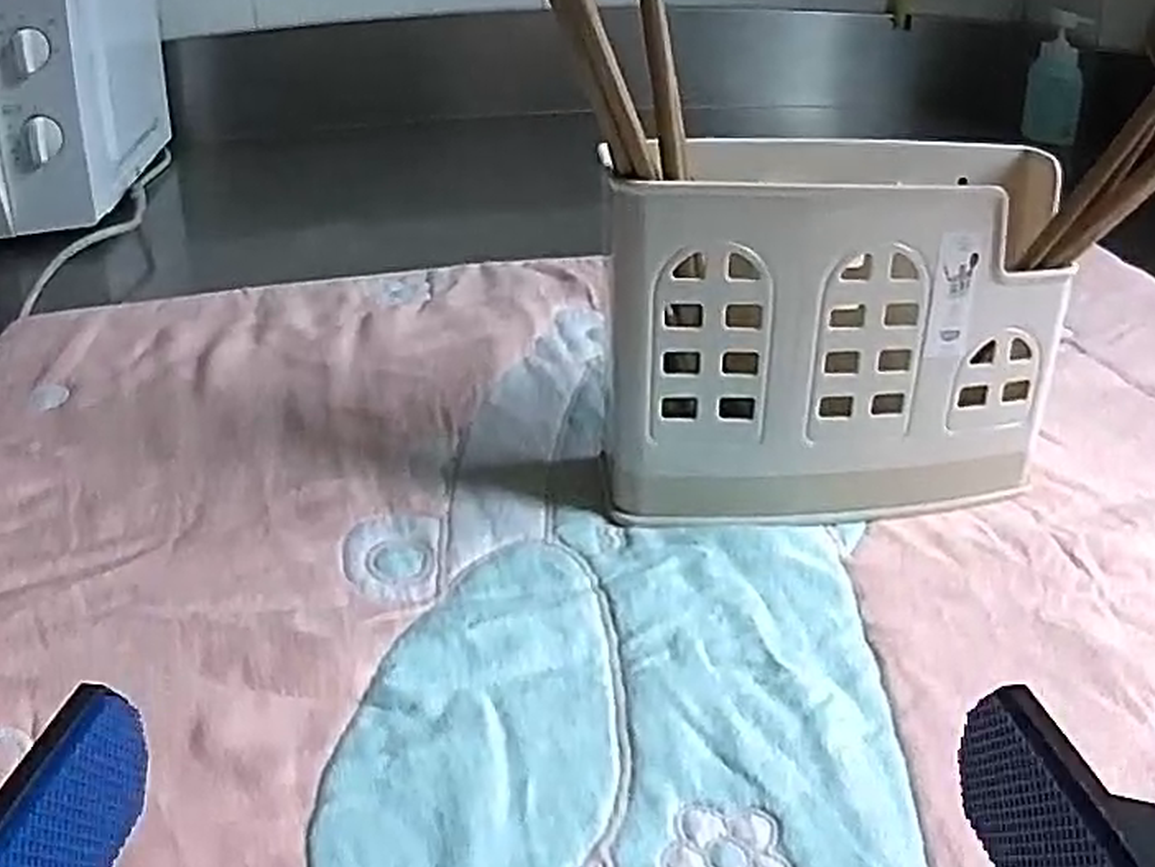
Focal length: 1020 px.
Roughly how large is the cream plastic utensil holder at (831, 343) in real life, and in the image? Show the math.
Actual size ~ 15.7 cm
Edges: (839, 141), (841, 518)
Size in pixels = sqrt((841 - 839)**2 + (518 - 141)**2) = 377 px
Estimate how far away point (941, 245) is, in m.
0.359
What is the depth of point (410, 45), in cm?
110.0
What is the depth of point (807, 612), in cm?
36.4
